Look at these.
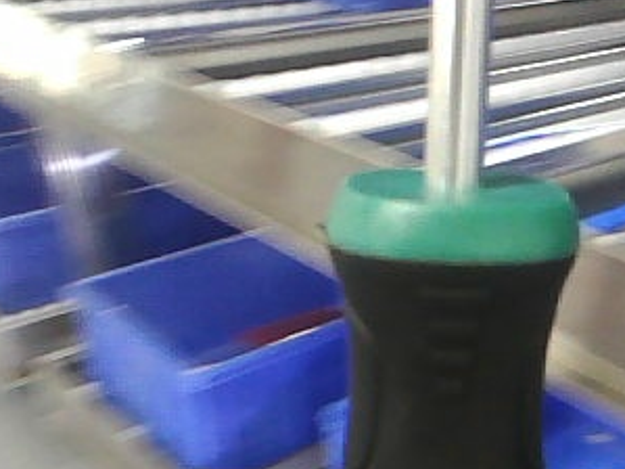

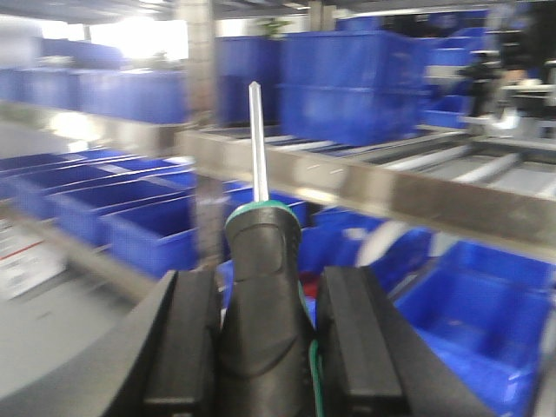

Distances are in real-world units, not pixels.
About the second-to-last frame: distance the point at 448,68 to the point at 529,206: 0.6 inches
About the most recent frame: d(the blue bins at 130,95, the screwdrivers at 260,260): 54.8 inches
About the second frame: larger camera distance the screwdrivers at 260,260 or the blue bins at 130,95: the blue bins
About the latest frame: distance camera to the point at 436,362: 3.1 inches
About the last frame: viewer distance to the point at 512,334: 51.2 inches
